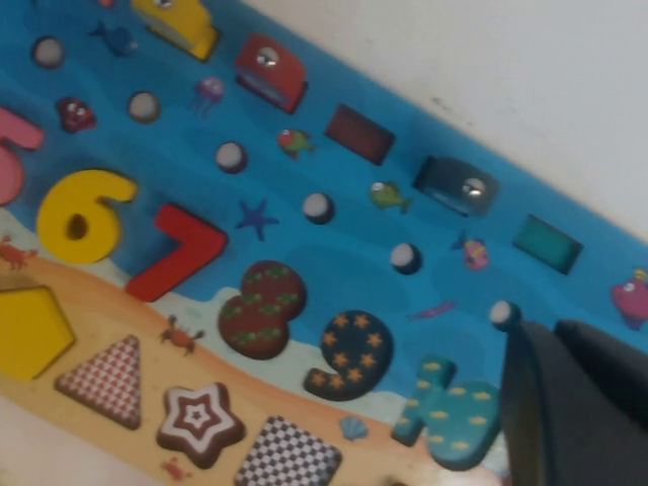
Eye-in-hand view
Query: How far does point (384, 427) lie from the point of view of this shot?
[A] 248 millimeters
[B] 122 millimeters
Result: A
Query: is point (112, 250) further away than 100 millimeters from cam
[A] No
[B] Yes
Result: B
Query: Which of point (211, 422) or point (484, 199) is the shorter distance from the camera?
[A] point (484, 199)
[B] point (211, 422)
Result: A
